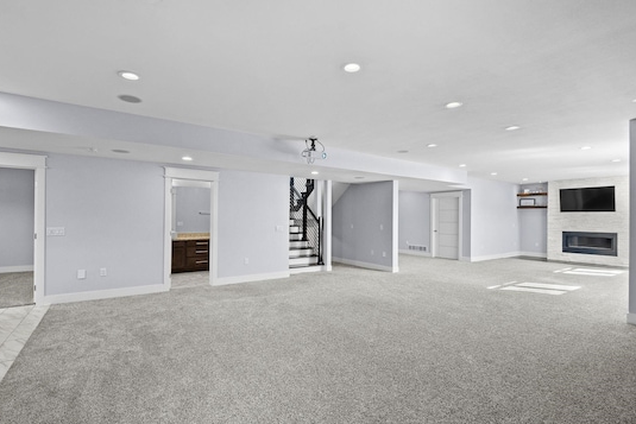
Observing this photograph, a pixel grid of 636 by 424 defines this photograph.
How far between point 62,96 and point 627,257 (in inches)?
521

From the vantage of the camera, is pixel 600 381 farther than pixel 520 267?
No

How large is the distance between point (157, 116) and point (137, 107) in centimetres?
39

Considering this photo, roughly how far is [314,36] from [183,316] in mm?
3813

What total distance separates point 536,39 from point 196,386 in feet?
12.1

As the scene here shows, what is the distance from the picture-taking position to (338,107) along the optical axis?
3923 millimetres

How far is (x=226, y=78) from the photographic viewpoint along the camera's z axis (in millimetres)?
3134

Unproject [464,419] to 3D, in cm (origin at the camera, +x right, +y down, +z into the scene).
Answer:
(97, 140, 223)

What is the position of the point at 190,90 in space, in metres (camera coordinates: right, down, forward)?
(-1.34, -1.27, 3.42)

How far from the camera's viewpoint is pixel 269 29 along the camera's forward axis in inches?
90.5

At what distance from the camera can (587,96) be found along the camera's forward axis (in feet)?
11.9

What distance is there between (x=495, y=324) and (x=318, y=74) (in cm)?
371

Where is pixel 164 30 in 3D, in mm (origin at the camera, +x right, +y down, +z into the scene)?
(-1084, -1279, 2293)

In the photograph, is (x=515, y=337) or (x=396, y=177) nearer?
(x=515, y=337)

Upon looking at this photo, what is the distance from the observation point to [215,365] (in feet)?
9.75

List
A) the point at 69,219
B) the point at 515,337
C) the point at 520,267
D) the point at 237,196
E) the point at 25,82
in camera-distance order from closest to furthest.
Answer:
the point at 25,82 < the point at 515,337 < the point at 69,219 < the point at 237,196 < the point at 520,267

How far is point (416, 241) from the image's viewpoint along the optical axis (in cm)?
1205

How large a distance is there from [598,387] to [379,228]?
20.4 ft

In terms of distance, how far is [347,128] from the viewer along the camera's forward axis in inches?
190

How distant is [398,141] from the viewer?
5635 millimetres

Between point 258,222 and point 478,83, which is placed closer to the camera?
point 478,83

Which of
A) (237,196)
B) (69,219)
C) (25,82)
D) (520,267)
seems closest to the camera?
(25,82)

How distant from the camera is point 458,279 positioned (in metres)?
7.37
